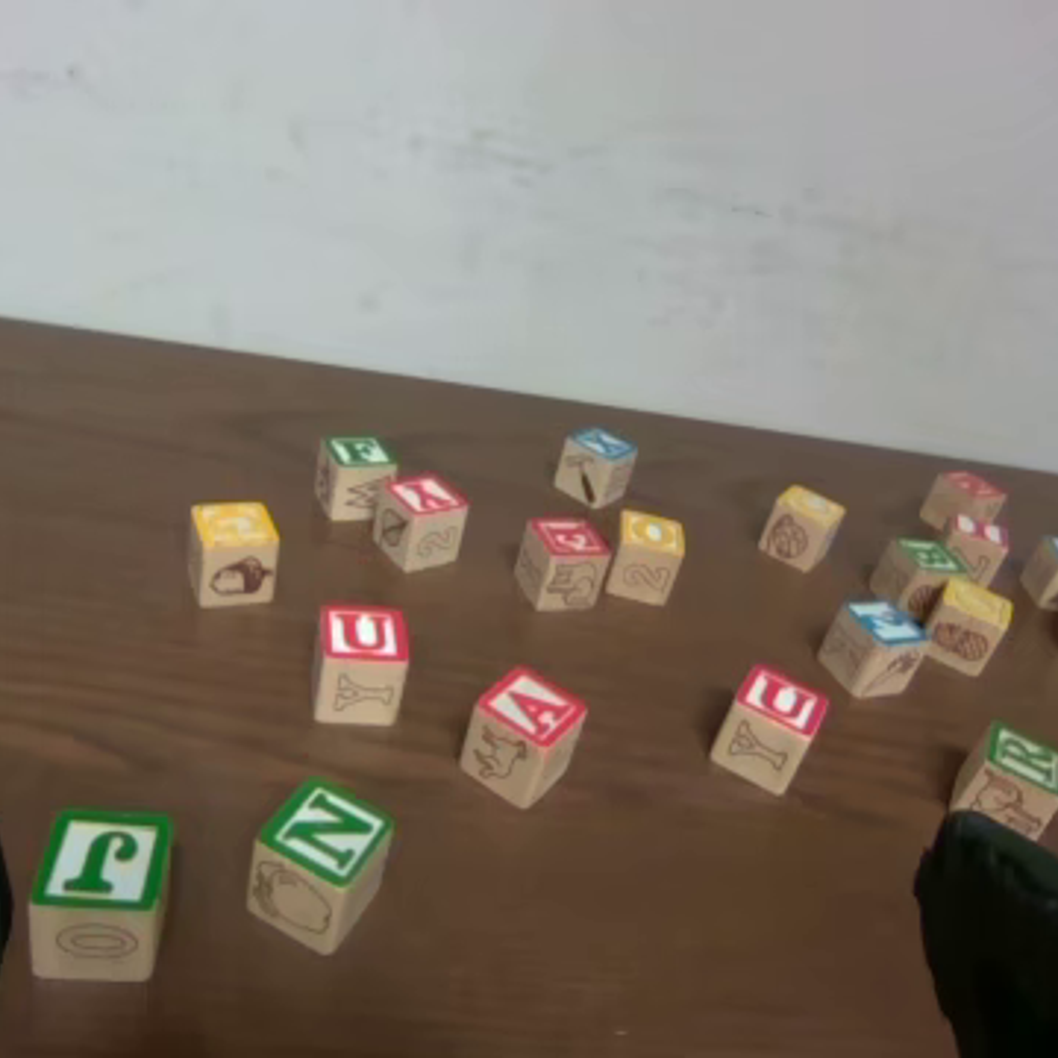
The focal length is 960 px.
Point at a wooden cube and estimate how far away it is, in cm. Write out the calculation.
Position in the image: (524, 718)
Edges: (489, 790), (551, 686)
Apparent size = √((551 - 489)² + (790 - 686)²) = 121 px
Actual size ≈ 4.1 cm
Distance from the camera = focal length · actual size / apparent size = 960 · 4.1 / 121 = 32.5 cm
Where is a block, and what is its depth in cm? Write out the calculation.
Position in the image: (101, 891)
Edges: (90, 979), (108, 813)
Apparent size = √((108 - 90)² + (979 - 813)²) = 167 px
Actual size ≈ 4.1 cm
Distance from the camera = focal length · actual size / apparent size = 960 · 4.1 / 167 = 23.6 cm
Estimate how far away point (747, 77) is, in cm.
54.0
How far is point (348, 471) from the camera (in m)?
0.441
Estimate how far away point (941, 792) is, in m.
0.374
